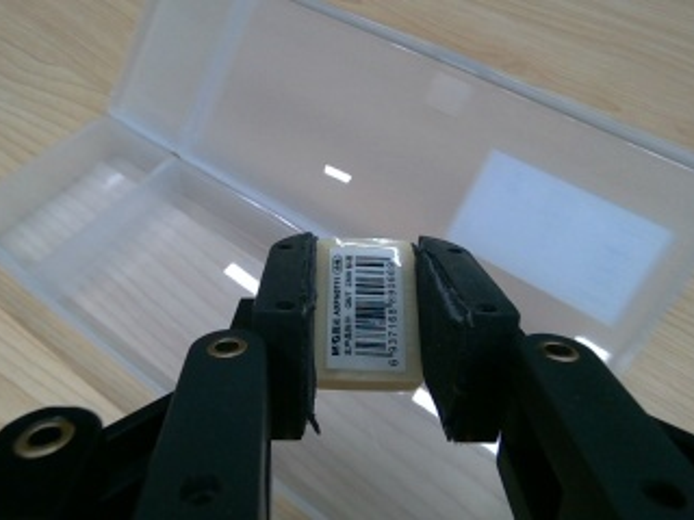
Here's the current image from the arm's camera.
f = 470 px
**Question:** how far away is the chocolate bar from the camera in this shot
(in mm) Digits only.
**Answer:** Chocolate bar not found.

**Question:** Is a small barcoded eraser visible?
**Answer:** Yes.

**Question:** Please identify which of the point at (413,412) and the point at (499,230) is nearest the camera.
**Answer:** point at (413,412)

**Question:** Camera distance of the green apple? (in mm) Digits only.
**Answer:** Not in frame.

